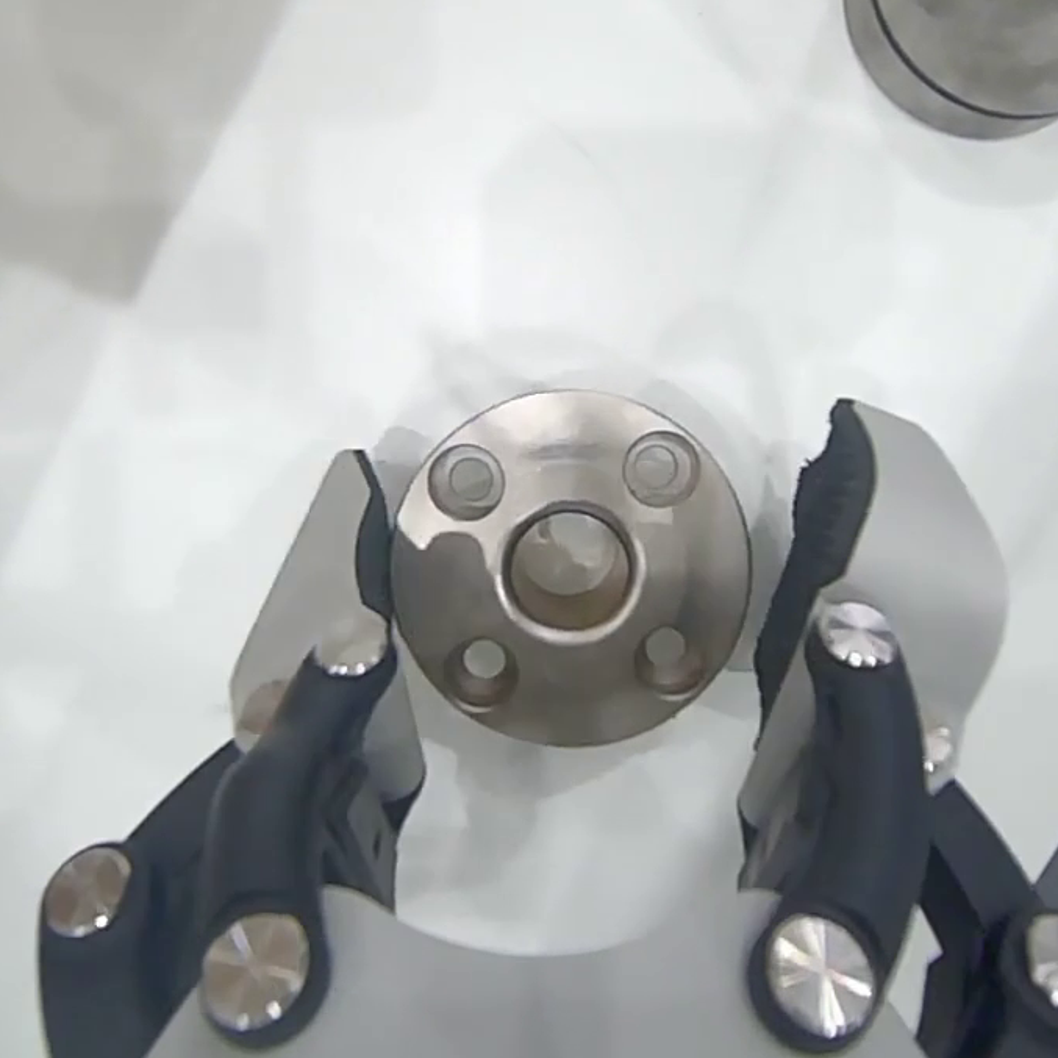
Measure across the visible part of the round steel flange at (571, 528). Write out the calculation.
True size ≈ 5.3 cm
Endpoints: (571, 391), (571, 744)
Apparent size = 744 − 391 = 353 px
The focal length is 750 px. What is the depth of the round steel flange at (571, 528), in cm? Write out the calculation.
Distance from the camera = focal length × true size ÷ apparent size = 750 × 5.3 ÷ 353 = 11.3 cm
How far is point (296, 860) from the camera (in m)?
0.067
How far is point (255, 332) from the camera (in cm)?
13.5
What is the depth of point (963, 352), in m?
0.136
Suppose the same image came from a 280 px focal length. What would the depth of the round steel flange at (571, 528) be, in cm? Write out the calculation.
Distance from the camera = focal length × true size ÷ apparent size = 280 × 5.3 ÷ 353 = 4.2 cm
